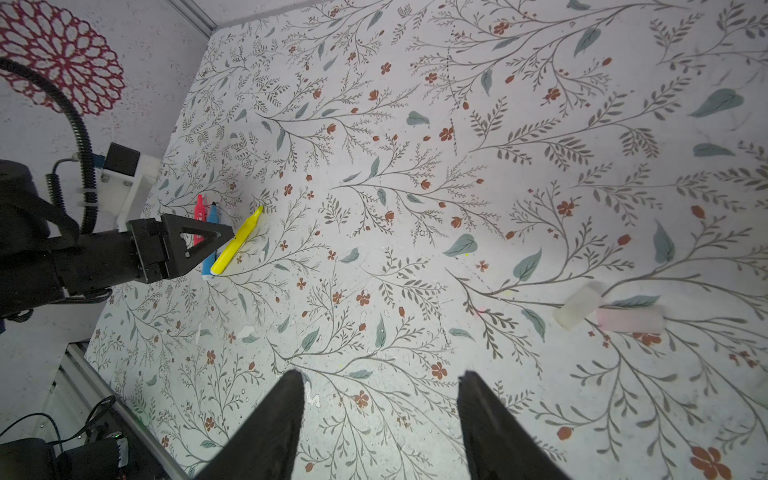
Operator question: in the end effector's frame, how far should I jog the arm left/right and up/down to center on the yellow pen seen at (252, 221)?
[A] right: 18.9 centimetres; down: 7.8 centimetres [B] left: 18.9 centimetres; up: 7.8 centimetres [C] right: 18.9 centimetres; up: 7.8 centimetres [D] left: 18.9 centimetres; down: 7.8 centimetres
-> [D]
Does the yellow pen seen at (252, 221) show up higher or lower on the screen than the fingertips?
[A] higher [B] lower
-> [A]
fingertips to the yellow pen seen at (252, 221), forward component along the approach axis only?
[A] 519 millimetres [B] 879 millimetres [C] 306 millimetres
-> [C]
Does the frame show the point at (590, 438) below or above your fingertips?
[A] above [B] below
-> [B]
